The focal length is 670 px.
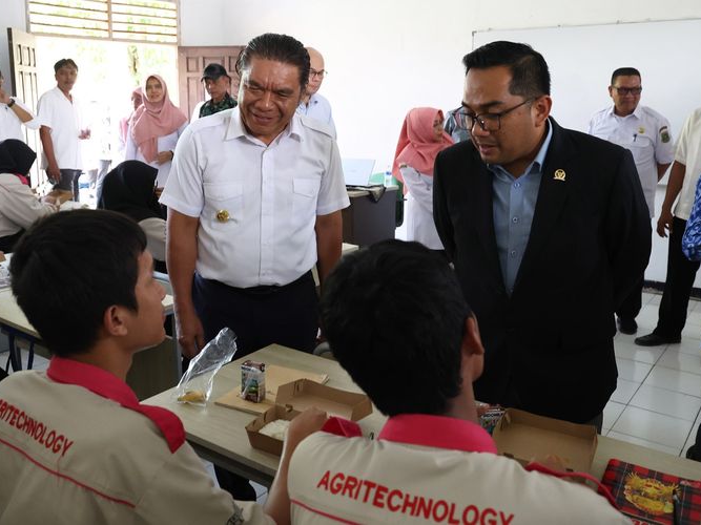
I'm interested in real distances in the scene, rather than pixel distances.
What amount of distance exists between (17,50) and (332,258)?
5.77 metres

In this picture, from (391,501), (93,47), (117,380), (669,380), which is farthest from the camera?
(93,47)

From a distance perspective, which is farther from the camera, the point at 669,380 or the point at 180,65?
the point at 180,65

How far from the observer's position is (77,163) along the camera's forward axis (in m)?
6.77

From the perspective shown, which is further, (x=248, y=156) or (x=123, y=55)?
(x=123, y=55)

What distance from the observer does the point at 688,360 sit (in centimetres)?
407

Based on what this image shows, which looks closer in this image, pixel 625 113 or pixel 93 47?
pixel 625 113

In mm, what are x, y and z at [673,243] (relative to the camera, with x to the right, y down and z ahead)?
(2005, -121, 4185)

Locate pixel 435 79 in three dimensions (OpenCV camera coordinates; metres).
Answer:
(0.87, -1.87, 6.82)

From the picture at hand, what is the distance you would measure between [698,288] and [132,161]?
453 cm

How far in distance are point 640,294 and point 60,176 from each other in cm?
535

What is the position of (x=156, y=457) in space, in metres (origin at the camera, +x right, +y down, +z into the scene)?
(-0.30, 0.30, 1.02)

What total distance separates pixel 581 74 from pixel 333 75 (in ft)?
9.54

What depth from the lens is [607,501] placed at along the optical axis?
897mm

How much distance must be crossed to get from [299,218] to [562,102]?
4.48 m

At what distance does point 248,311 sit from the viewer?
2.16 m

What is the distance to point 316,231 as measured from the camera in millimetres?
2353

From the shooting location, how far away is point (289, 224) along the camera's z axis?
86.0 inches

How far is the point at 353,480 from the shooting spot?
0.88 metres

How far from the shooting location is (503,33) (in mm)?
6263

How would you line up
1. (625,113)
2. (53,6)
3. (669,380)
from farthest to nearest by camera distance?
(53,6), (625,113), (669,380)

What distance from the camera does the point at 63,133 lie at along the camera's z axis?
21.4 feet

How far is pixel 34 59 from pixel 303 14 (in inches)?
118
